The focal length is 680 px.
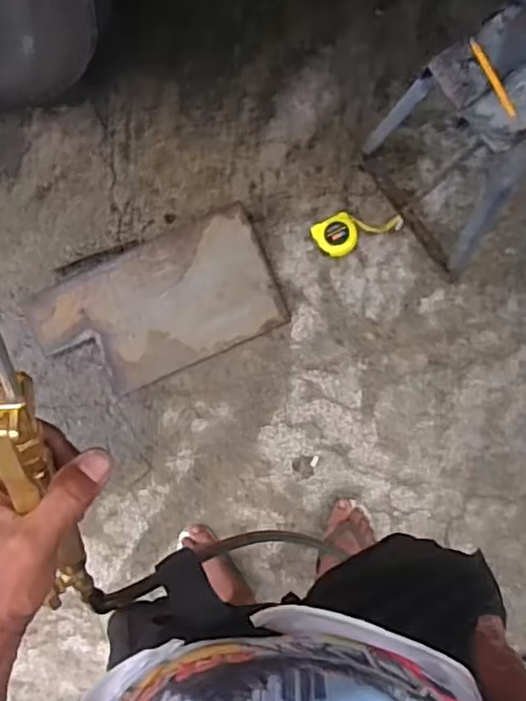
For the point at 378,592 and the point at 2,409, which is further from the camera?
the point at 378,592

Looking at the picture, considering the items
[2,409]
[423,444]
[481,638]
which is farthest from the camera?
[423,444]

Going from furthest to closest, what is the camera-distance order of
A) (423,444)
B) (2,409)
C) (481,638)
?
(423,444) → (481,638) → (2,409)

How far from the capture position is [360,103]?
146.0 cm

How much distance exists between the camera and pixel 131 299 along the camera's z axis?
1368mm

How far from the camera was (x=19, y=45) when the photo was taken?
111.9cm

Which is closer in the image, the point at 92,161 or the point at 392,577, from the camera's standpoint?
the point at 392,577

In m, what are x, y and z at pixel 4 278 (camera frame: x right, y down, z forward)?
(-0.537, -0.146, 1.400)

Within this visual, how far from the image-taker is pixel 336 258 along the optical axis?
4.619ft

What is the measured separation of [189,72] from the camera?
144.2cm

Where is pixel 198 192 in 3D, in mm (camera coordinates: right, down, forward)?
(-136, -313, 1436)

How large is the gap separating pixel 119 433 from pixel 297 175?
0.632m

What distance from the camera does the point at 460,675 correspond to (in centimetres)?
50.9

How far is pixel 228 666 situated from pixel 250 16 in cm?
136.8

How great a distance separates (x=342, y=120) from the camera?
4.764 feet

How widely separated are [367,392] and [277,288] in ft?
0.902

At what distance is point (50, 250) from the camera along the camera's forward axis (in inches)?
56.00

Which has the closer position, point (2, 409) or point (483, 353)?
point (2, 409)

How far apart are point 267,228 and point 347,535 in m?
0.633

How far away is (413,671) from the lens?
40.6 centimetres

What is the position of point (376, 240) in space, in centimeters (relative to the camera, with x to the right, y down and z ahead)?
(22.0, -20.8, 141.1)

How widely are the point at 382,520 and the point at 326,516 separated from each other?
0.110 m

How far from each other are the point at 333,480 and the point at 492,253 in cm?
53.2
